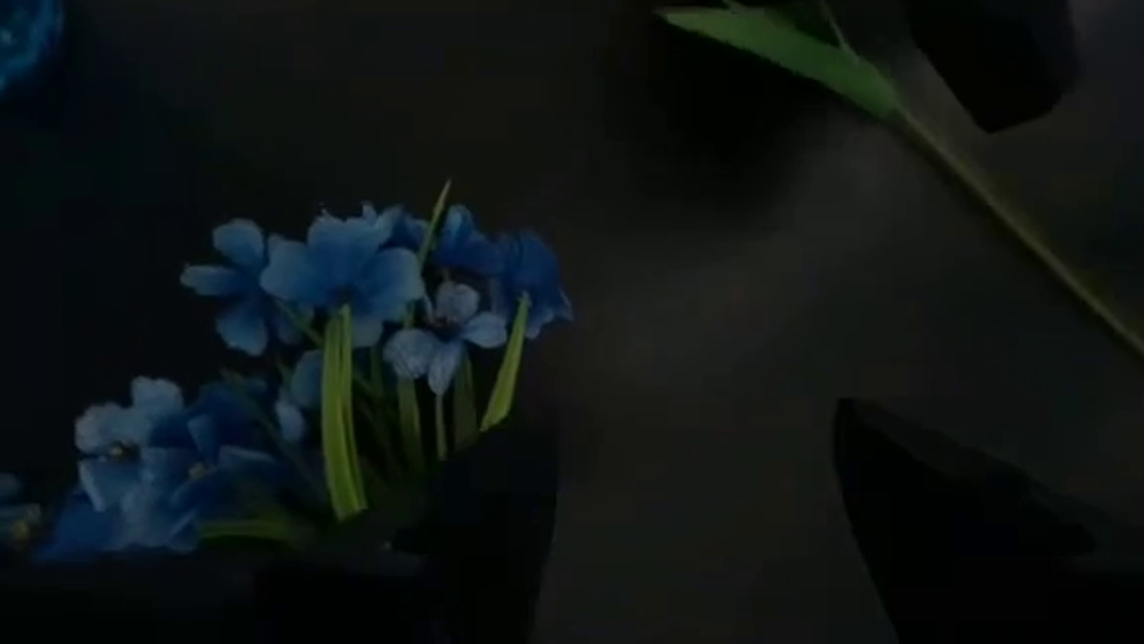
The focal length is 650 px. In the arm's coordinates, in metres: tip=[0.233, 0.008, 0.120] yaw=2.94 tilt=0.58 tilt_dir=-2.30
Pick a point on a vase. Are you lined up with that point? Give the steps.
Vase: at (30, 10)
Spot straight below the gripper: (562, 418)
Error right in the picture ≈ -0.158 m
Error up in the picture ≈ 0.118 m
Picture right, in the arm's axes = (cos(yaw), sin(yaw)) = (cos(2.94), sin(2.94)) = (-0.980, 0.200)
Picture up, in the arm's axes = (-sin(yaw), cos(yaw)) = (-0.200, -0.980)
Move = error right × picture right + error up × picture up = -0.158 × (-0.980, 0.200) + 0.118 × (-0.200, -0.980) = (0.131, -0.147) m
Target = tip + move = (0.233, 0.008) + (0.131, -0.147) = (0.364, -0.139) m
Length of the move = √(0.131² + (-0.147)²) = 0.197 m
Lined up (within 0.02 m)? 0.197 ≥ 0.02, so no
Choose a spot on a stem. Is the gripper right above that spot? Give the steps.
Stem: at (921, 136)
Spot straight below the gripper: (562, 418)
Error right in the picture ≈ 0.151 m
Error up in the picture ≈ 0.117 m
Picture right, in the arm's axes = (cos(yaw), sin(yaw)) = (cos(2.94), sin(2.94)) = (-0.980, 0.200)
Picture up, in the arm's axes = (-sin(yaw), cos(yaw)) = (-0.200, -0.980)
Move = error right × picture right + error up × picture up = 0.151 × (-0.980, 0.200) + 0.117 × (-0.200, -0.980) = (-0.171, -0.084) m
Target = tip + move = (0.233, 0.008) + (-0.171, -0.084) = (0.062, -0.076) m
Length of the move = √((-0.171)² + (-0.084)²) = 0.191 m
Lined up (within 0.02 m)? 0.191 ≥ 0.02, so no
